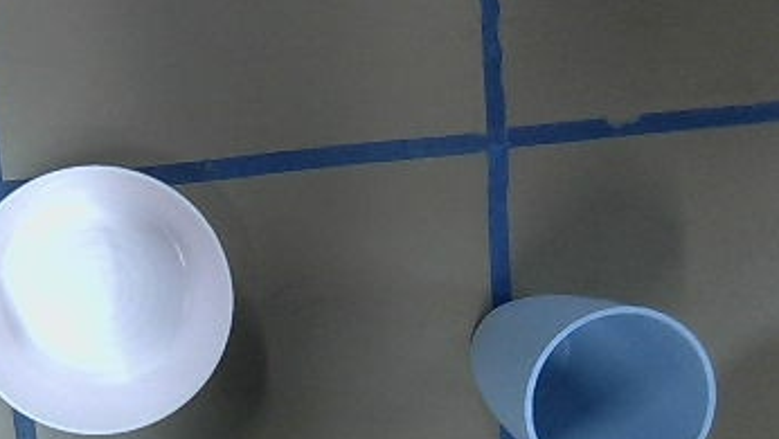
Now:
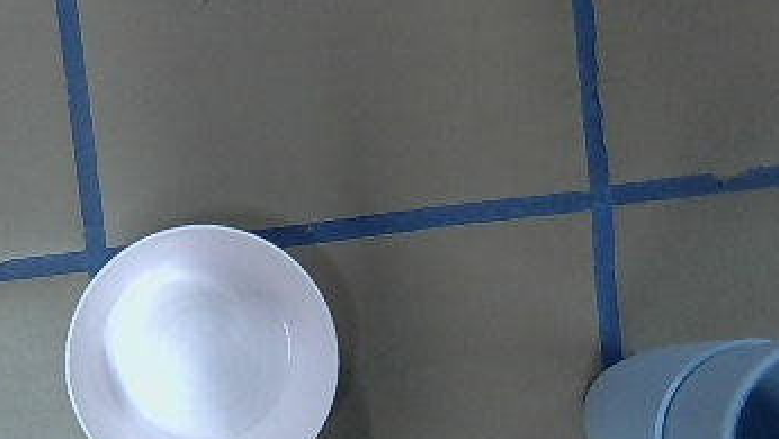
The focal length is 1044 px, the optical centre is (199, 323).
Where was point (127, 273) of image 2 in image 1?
[22, 211]
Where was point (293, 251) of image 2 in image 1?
[190, 189]
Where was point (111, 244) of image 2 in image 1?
[7, 177]
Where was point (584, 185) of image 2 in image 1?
[481, 127]
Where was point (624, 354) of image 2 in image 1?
[513, 294]
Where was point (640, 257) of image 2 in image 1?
[532, 199]
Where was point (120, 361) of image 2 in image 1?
[17, 296]
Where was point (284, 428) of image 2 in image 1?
[179, 366]
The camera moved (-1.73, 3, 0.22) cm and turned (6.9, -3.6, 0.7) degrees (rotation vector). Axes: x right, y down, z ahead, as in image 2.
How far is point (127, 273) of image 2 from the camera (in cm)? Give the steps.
Match in image 1: (22, 211)
Lens distortion: small
Corrected for the turn = (22, 211) rotated by (-6.9, 3.6, -0.7) degrees = (89, 339)
Shift in y = 339 - 273 = 66 px
Pixels from centre = 339 - 323 = 16 px
Depth = (focal length * move down - pixels from centre * move ahead) / shift = (1044 * 3 - 16 * 0.22) / 66 = (3132 - 3.52) / 66 = 3128.48 / 66 = 47.4 cm
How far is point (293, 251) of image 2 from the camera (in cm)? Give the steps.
Match in image 1: (190, 189)
Lens distortion: small
Corrected for the turn = (190, 189) rotated by (-6.9, 3.6, -0.7) degrees = (255, 315)
Shift in y = 315 - 251 = 64 px
Pixels from centre = 315 - 323 = -8 px
Depth = (focal length * move down - pixels from centre * move ahead) / shift = (1044 * 3 - (-8) * 0.22) / 64 = (3132 - (-1.76)) / 64 = 3133.76 / 64 = 49.0 cm
